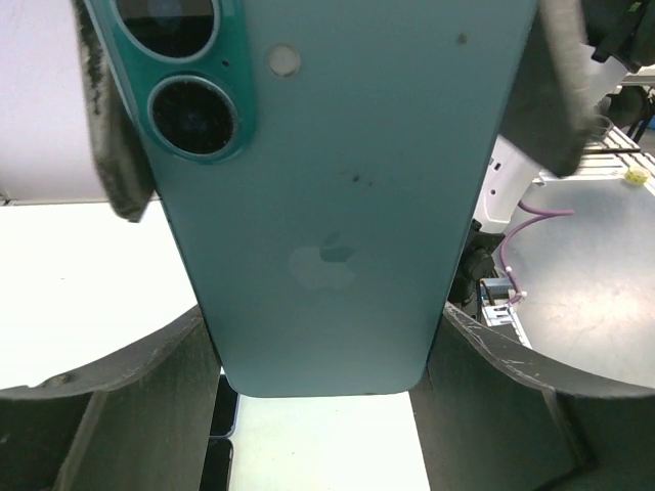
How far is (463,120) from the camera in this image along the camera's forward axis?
75mm

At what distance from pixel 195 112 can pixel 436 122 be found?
0.143 feet

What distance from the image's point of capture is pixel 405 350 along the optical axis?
0.130 meters

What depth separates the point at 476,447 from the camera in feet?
0.321

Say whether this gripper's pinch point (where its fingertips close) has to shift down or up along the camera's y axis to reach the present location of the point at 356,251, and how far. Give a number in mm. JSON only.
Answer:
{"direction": "up", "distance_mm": 17}

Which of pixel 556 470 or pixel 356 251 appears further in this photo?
pixel 356 251

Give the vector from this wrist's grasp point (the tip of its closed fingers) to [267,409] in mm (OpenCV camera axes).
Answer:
(-69, 162, 297)

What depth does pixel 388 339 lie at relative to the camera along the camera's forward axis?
12.4 centimetres

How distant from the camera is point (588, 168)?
2.673 feet

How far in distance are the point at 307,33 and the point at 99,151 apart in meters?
0.042

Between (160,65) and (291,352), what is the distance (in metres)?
0.090

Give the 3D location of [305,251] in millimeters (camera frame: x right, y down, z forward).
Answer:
(-6, 1, 96)

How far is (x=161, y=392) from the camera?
89mm

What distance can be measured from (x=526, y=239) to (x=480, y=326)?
2.035 feet

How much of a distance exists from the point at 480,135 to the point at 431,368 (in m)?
0.089

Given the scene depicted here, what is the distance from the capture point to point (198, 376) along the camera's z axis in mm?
113

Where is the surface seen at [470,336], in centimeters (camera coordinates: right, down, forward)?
(3.6, 2.2, 10.2)

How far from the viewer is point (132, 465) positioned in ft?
0.251

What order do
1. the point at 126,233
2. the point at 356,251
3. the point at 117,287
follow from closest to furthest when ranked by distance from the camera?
1. the point at 356,251
2. the point at 117,287
3. the point at 126,233

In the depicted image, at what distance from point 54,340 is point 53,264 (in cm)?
14.4

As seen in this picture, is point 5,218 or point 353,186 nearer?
point 353,186

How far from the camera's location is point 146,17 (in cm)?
6.2

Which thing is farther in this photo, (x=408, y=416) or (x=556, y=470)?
(x=408, y=416)

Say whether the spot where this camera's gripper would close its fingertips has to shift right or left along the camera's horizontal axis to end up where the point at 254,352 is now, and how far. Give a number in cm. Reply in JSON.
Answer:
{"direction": "left", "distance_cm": 2.3}

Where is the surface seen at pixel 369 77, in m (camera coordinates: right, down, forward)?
(0.007, -0.029, 0.068)

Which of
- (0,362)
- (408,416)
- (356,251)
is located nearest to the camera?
(356,251)

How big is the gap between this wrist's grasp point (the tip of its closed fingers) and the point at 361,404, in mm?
346
